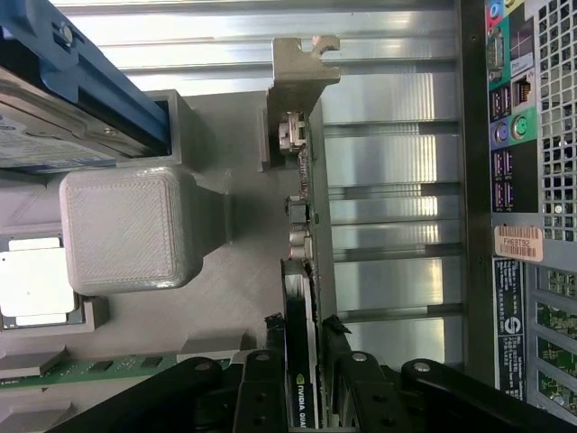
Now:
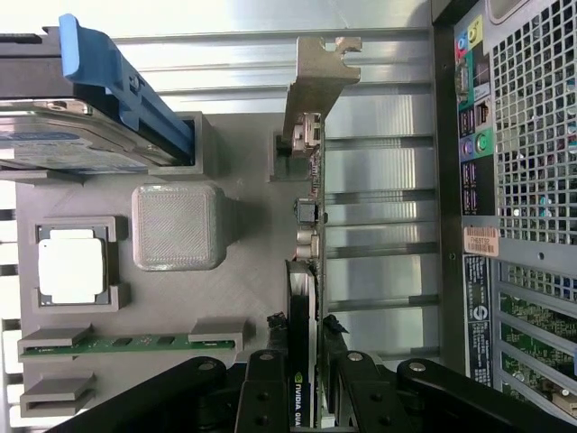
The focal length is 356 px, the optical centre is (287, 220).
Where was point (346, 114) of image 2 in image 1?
[357, 94]
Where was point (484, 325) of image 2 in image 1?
[517, 339]
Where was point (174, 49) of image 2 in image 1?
[157, 20]
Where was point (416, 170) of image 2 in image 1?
[438, 160]
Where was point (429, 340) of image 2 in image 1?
[452, 355]
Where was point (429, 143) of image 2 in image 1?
[454, 129]
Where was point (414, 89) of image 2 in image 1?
[435, 67]
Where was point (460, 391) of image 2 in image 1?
on the gripper
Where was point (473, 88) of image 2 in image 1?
[510, 62]
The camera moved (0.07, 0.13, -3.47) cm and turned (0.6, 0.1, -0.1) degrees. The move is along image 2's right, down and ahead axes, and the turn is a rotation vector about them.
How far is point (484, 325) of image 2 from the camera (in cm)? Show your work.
In image 1: (517, 339)
Lens distortion: small
With the camera's turn undone = (517, 339) rotated by (-0.6, -0.1, 0.1) degrees = (517, 343)
Shift in x = 517 - 484 = 33 px
Pixels from centre = 517 - 287 = 230 px
Depth = (focal length * move right - pixels from centre * move ahead) / shift = (356 * 0.07 - 230 * (-3.47)) / 33 = (24.92 - (-798.1)) / 33 = 823.02 / 33 = 24.9 cm
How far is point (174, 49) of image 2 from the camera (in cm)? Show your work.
In image 1: (157, 20)
Lens distortion: small
With the camera's turn undone = (157, 20) rotated by (-0.6, -0.1, 0.1) degrees = (157, 25)
Shift in y = 25 - 49 = -24 px
Pixels from centre = 25 - 220 = -195 px
Depth = (focal length * move down - pixels from centre * move ahead) / shift = (356 * 0.13 - (-195) * (-3.47)) / (-24) = (46.28 - 676.65) / (-24) = -630.37 / (-24) = 26.3 cm
